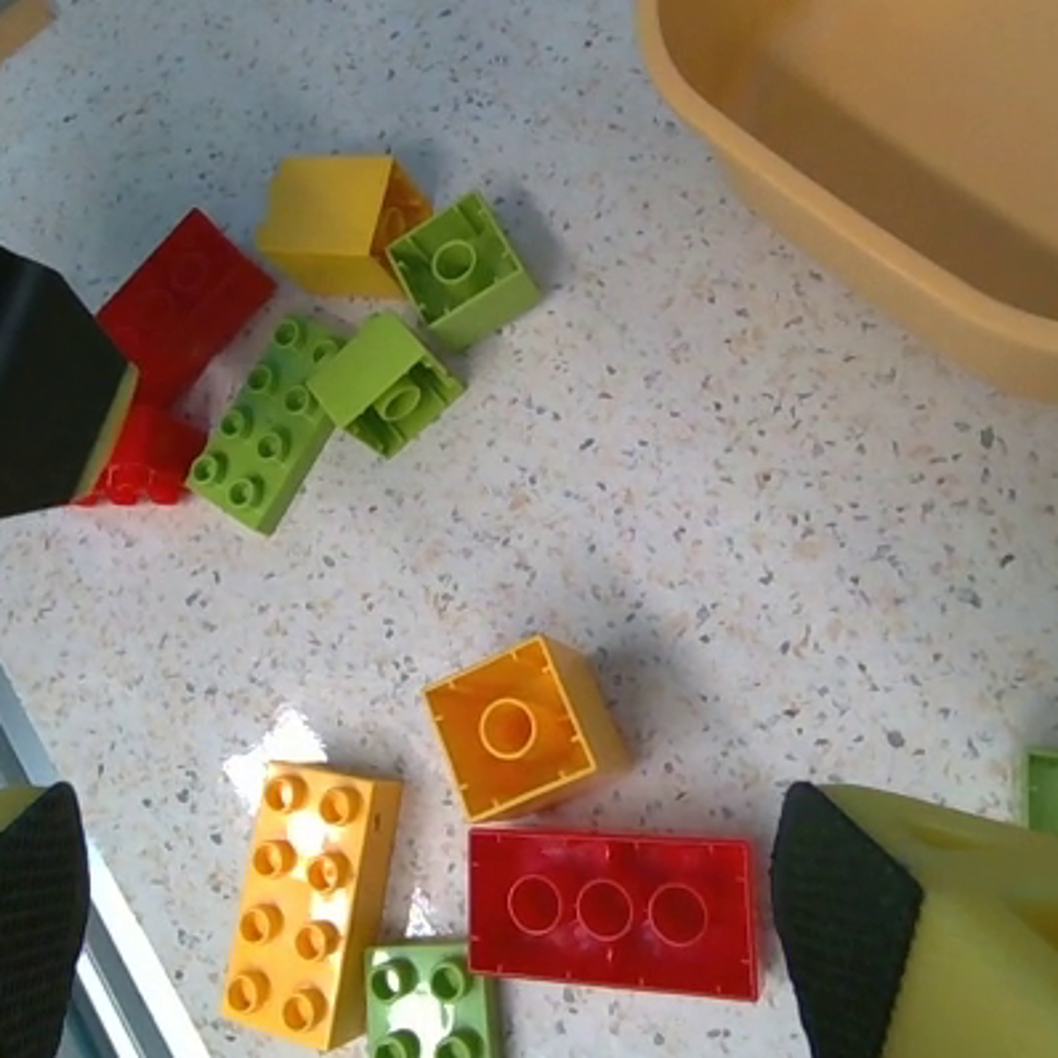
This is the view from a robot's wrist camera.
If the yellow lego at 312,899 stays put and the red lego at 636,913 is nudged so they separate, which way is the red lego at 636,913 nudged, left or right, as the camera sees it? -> Right
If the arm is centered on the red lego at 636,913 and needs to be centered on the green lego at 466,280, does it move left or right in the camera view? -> Left
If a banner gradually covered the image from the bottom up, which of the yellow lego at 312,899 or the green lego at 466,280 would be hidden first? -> The yellow lego
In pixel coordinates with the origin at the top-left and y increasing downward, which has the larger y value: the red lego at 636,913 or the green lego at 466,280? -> The red lego
